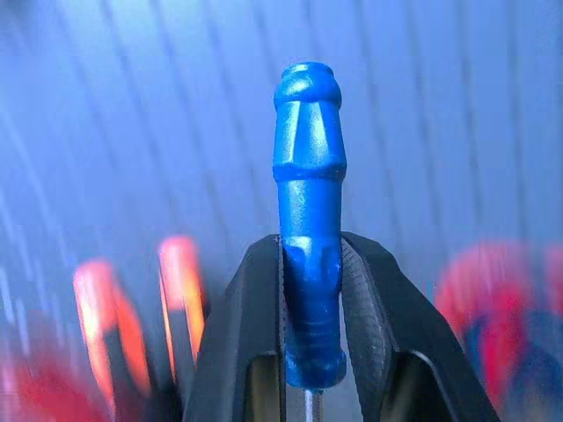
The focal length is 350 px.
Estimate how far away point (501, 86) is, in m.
0.195
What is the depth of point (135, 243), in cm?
21.2
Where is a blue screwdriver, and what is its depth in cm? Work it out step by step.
Pixel: (308, 221)
Endpoints: (309, 61), (309, 389)
Size in the image = 389 - 61 = 328 px
Physical size: about 9.0 cm
Distance from the camera = focal length * physical size / size in the image = 350 * 9.0 / 328 = 9.6 cm
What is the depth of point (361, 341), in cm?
7.2
